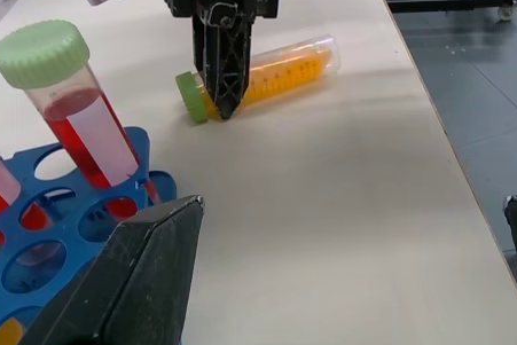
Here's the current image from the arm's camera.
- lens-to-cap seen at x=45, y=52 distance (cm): 18.1
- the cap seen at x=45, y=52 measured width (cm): 3.4
